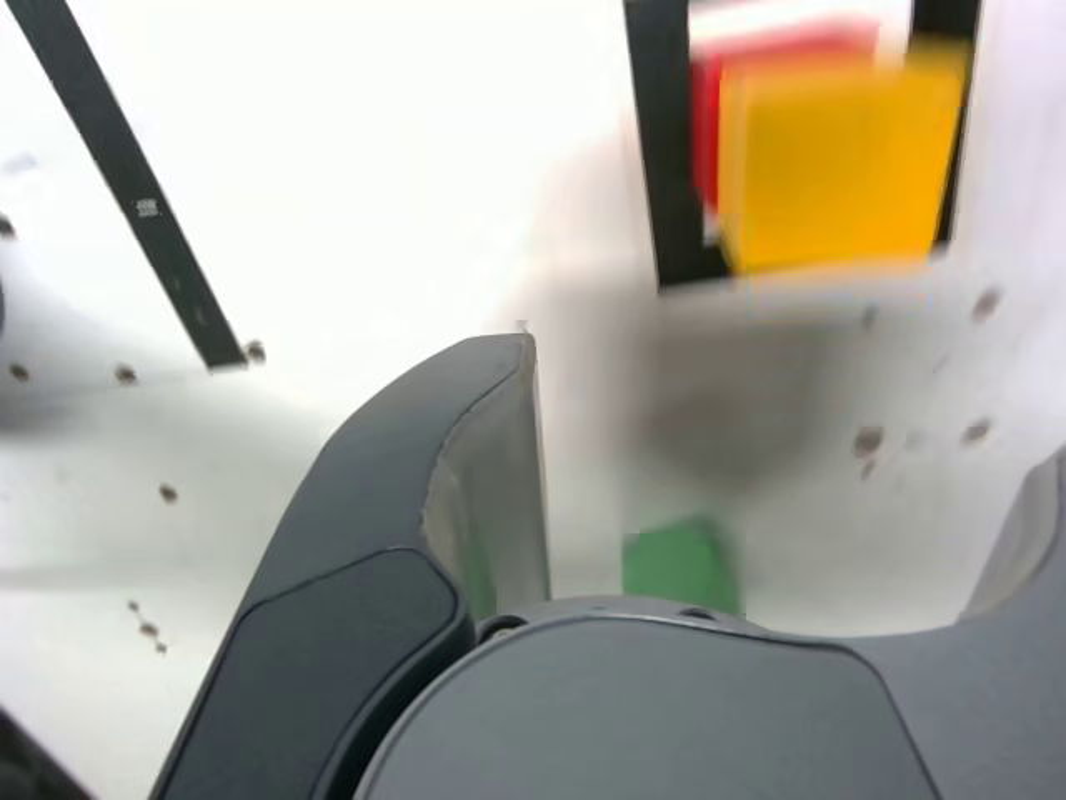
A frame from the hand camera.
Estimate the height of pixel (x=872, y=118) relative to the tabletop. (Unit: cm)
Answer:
7.9 centimeters
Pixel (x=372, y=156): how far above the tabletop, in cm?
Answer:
0.0 centimeters
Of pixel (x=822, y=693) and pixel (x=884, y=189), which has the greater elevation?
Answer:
pixel (x=822, y=693)
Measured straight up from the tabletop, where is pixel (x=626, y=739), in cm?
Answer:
19.4 centimeters
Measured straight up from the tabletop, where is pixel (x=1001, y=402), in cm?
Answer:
0.0 centimeters
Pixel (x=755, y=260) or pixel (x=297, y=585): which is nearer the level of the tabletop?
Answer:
pixel (x=755, y=260)
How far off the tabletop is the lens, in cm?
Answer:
22.4 centimeters
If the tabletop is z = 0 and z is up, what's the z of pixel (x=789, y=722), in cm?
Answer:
19.2 centimeters
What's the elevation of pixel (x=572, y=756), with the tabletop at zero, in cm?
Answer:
19.5 centimeters
